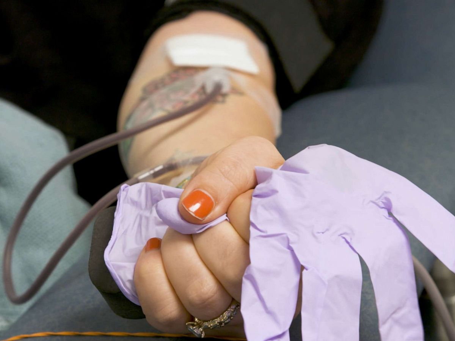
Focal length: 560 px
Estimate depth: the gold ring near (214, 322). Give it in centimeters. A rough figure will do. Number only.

23

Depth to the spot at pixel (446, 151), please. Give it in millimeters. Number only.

323

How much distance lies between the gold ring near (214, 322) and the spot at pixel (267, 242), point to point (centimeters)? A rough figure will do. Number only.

5

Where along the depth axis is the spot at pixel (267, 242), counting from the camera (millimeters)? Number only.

201

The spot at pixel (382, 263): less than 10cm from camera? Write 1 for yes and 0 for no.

0

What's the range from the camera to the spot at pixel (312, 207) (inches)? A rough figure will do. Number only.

8

